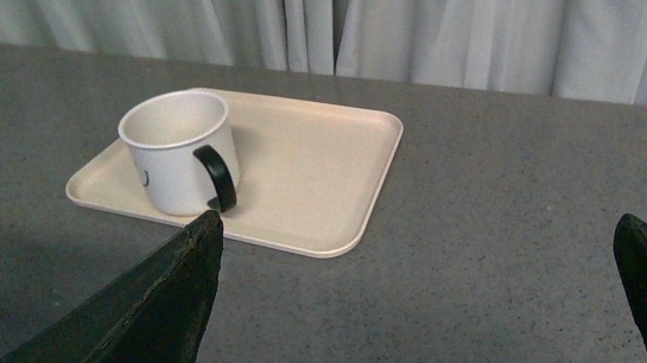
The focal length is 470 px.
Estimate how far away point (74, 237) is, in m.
0.421
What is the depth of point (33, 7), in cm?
77.2
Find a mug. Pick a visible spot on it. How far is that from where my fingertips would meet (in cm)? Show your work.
Where the fingertips would meet: at (417, 226), depth ~ 10.0 cm
Mug: at (198, 183), depth ~ 41.4 cm
Forward = object depth - fingertip depth = 41.4 - 10.0 = 31.4 cm
Right of the fingertips ~ -16.7 cm
Down from the fingertips ~ 3.2 cm
Straight-line distance = sqrt(forward**2 + right**2 + down**2) = sqrt(31.4**2 + (-16.7)**2 + 3.2**2) = 35.7 cm
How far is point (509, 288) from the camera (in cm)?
36.7
